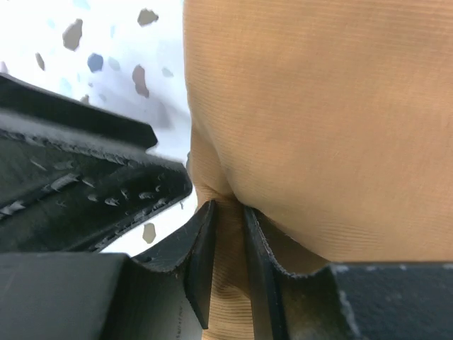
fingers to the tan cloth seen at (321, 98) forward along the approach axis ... 0.5 inches
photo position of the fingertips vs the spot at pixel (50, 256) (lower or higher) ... higher
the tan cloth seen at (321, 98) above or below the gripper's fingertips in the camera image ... above
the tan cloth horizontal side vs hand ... right
